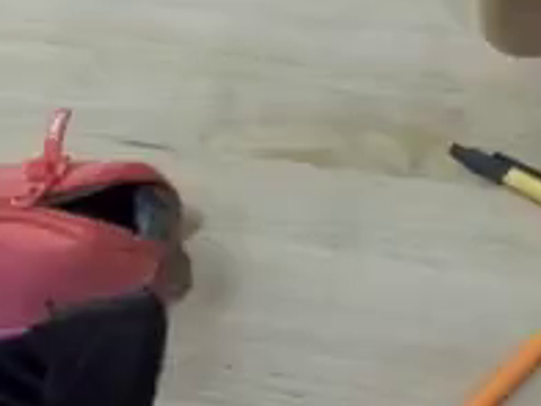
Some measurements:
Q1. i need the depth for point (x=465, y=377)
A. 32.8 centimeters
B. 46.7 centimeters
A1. B. 46.7 centimeters

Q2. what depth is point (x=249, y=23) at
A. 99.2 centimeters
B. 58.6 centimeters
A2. B. 58.6 centimeters

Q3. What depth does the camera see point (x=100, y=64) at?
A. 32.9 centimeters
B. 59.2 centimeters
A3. B. 59.2 centimeters

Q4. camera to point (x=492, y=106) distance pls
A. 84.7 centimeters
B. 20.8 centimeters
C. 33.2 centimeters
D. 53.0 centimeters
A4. D. 53.0 centimeters

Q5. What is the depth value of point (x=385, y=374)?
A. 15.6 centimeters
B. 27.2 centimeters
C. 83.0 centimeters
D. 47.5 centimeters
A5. D. 47.5 centimeters

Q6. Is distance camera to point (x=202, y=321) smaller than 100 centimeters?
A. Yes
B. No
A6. A. Yes

